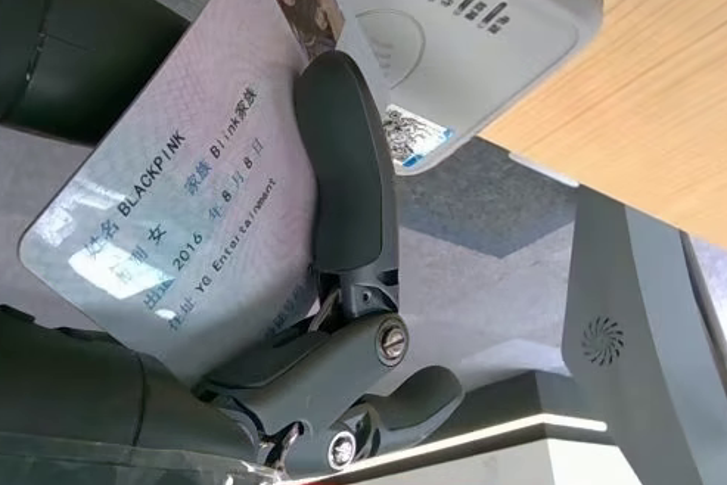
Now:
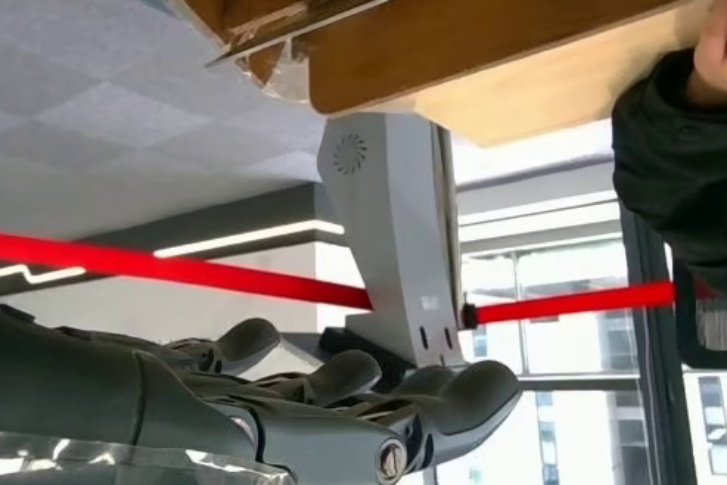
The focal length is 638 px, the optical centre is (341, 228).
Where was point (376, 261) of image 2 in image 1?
[669, 475]
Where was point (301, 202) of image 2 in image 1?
[523, 394]
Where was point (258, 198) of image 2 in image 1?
[473, 393]
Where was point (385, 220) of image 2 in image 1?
[668, 419]
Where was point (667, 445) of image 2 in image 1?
out of view
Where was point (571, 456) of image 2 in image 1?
out of view
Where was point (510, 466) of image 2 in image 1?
out of view
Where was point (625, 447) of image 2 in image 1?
out of view
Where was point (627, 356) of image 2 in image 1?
out of view
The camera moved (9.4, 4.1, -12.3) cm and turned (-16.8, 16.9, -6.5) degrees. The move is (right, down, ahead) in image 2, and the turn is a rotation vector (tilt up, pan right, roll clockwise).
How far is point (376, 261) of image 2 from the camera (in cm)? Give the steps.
In image 1: (669, 475)
Lens distortion: small
Corrected for the turn = (669, 475) rotated by (16.8, -16.9, 6.5) degrees = (428, 284)
Disparity in x = 428 − 376 = 52 px
Pixels from centre = 428 − 341 = 87 px
Depth = (focal length × move right − pixels from centre × move ahead) ÷ disparity = (638 × 9.4 − 87 × (-12.3)) ÷ 52 = (5997.2 − (-1070.1)) ÷ 52 = 7067.3 ÷ 52 = 135.9 cm
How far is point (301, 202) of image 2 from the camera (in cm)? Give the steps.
In image 1: (523, 394)
Lens distortion: small
Corrected for the turn = (523, 394) rotated by (16.8, -16.9, 6.5) degrees = (318, 208)
Disparity in x = 318 − 301 = 17 px
Pixels from centre = 318 − 341 = -23 px
Depth = (focal length × move right − pixels from centre × move ahead) ÷ disparity = (638 × 9.4 − (-23) × (-12.3)) ÷ 17 = (5997.2 − 282.9) ÷ 17 = 5714.3 ÷ 17 = 336.1 cm
